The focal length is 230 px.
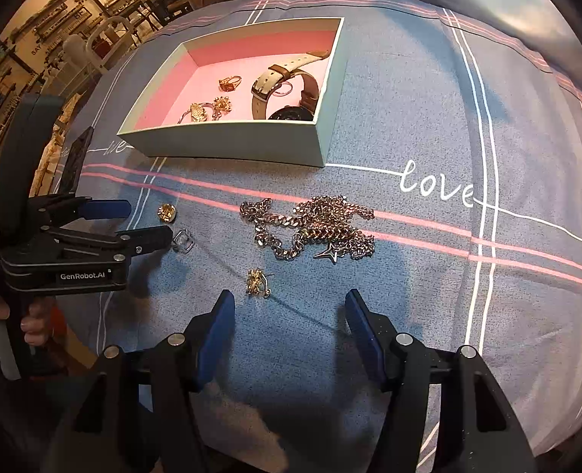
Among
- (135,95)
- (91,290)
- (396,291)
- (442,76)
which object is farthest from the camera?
(135,95)

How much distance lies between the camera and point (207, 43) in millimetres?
192

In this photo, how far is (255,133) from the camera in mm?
138

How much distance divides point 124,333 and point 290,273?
16.8 cm

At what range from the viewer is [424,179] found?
5.58 inches

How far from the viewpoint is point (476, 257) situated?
129 mm

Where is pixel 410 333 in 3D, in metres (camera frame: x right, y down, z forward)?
(0.076, 0.061, 0.124)

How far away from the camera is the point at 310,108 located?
0.539 ft

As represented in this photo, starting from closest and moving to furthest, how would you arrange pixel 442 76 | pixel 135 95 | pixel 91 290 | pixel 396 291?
pixel 91 290, pixel 396 291, pixel 442 76, pixel 135 95

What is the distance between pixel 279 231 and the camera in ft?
0.521

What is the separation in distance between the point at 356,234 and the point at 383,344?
82 mm

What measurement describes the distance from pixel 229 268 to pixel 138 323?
10.4 centimetres

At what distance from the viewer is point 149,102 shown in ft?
0.622

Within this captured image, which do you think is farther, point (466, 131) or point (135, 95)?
point (135, 95)

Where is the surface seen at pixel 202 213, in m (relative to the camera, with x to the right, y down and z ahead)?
(-0.070, -0.018, 0.177)

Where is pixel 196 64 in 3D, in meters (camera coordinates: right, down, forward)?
(-0.125, -0.228, 0.230)

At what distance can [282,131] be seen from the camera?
0.129m

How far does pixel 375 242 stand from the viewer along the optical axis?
14.2 cm

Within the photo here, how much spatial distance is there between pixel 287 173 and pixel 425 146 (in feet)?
0.358

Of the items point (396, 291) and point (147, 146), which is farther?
point (147, 146)

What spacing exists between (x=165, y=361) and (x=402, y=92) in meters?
0.241

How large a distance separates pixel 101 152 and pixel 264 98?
0.974 ft
